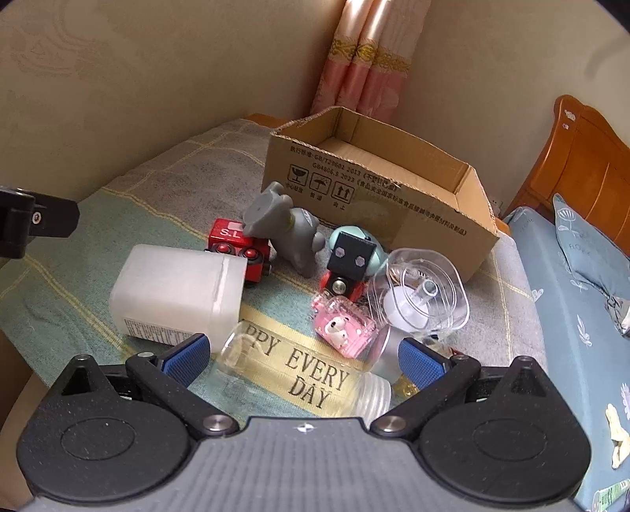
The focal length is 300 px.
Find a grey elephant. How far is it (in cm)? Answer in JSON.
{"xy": [288, 229], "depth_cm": 22.3}
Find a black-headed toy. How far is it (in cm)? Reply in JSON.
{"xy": [351, 260], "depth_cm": 20.2}
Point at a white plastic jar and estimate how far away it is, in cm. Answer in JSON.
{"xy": [177, 292], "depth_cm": 16.4}
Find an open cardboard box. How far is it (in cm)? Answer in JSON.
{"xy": [378, 185], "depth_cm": 25.5}
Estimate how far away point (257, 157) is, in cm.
36.8
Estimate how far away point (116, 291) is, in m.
0.152
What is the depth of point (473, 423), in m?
0.050
